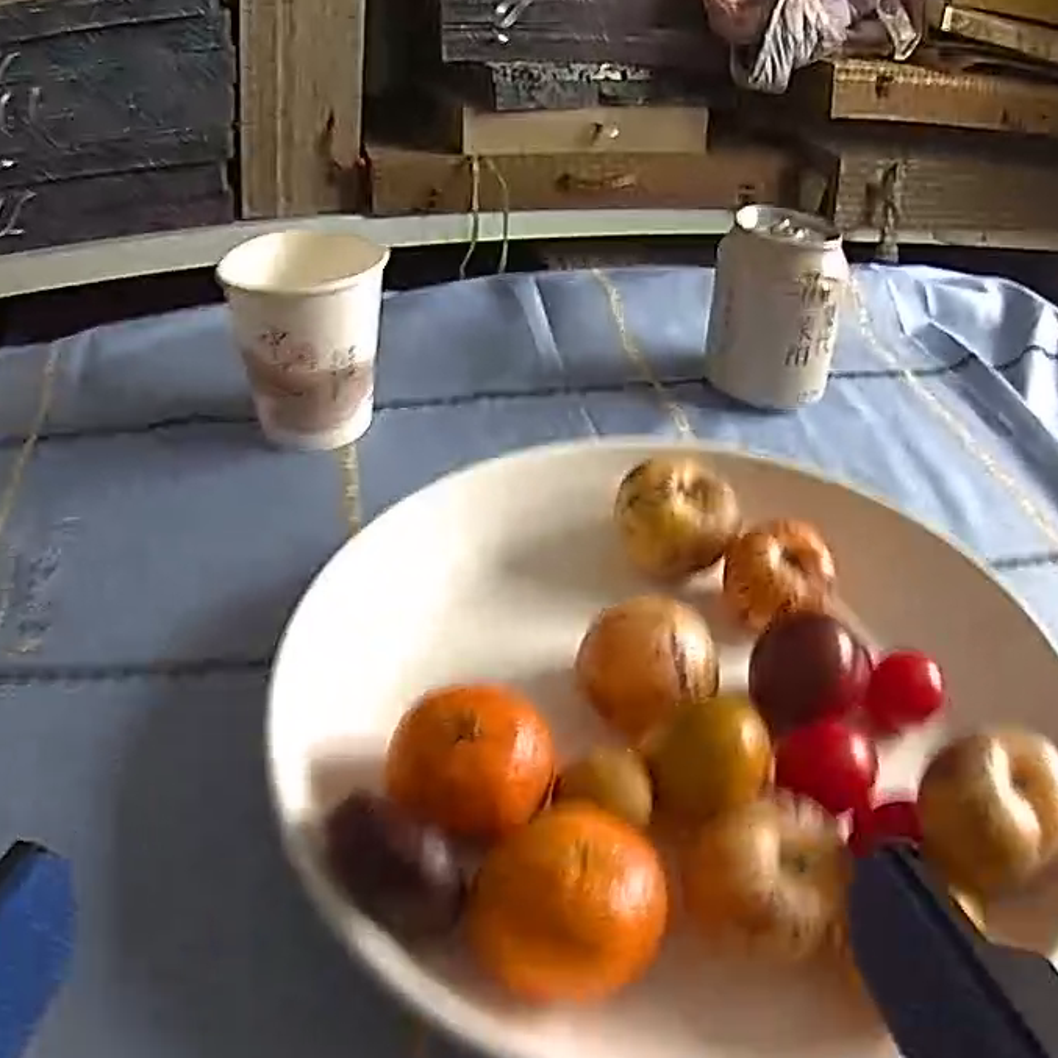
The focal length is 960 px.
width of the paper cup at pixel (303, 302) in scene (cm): 6
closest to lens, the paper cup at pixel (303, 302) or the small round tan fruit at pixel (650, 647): small round tan fruit
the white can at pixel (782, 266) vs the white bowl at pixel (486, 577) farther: white can
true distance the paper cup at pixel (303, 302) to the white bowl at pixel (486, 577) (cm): 14
